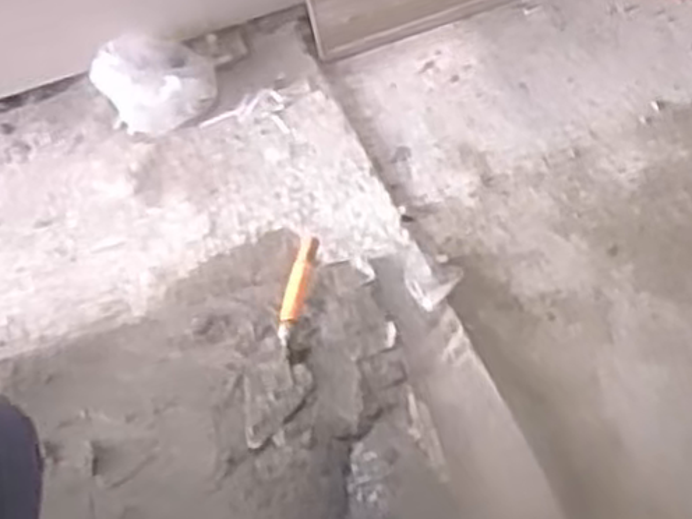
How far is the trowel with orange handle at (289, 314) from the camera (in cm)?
152.1
